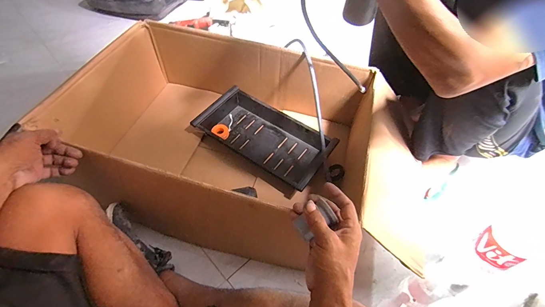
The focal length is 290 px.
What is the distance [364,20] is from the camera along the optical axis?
462 millimetres

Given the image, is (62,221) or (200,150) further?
(200,150)

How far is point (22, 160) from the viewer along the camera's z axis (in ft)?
1.48

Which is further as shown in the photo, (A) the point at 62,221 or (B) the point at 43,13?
(B) the point at 43,13

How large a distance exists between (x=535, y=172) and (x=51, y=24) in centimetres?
201.0

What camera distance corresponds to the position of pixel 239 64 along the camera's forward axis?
0.89 m

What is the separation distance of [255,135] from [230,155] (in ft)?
0.34

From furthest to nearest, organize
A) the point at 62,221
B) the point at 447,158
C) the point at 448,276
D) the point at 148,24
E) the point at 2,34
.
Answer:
1. the point at 2,34
2. the point at 148,24
3. the point at 447,158
4. the point at 448,276
5. the point at 62,221

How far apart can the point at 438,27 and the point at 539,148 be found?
1.828 ft

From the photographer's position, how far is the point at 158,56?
94.8 centimetres

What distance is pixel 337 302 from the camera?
0.36m

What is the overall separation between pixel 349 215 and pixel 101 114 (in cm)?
69.3

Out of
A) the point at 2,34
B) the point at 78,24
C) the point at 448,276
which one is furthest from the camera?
the point at 78,24

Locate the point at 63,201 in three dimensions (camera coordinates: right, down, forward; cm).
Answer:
(-33.8, 7.8, 46.7)

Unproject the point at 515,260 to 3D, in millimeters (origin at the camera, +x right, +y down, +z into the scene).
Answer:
(440, 193, 523)

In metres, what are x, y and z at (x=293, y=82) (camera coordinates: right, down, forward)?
(0.063, -0.211, 0.861)

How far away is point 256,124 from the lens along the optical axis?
0.92 m

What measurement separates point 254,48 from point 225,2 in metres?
0.57

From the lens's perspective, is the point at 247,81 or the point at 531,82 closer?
the point at 531,82

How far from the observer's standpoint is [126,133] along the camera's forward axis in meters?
0.88

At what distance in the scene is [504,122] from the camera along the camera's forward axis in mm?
556

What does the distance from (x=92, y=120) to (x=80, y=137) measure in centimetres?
6.4

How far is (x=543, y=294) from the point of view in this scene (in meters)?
0.65
